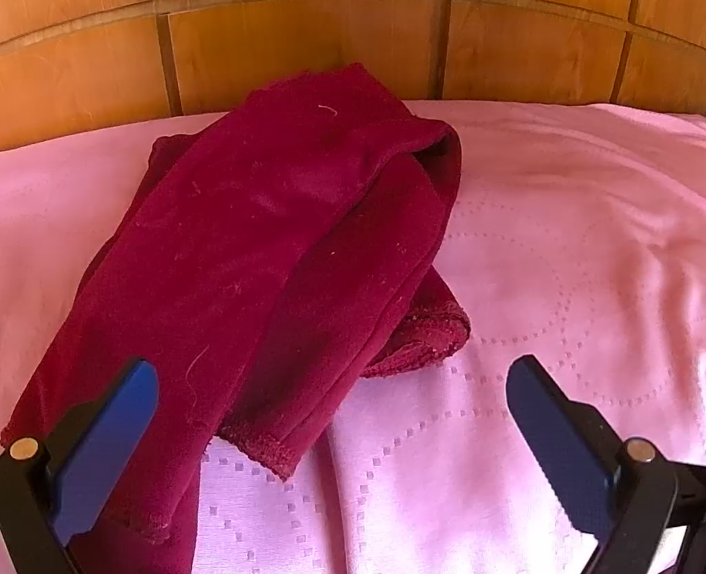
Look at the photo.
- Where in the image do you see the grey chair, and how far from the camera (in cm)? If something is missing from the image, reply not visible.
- not visible
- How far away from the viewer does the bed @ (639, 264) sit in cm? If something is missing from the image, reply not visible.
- 25.2 centimetres.
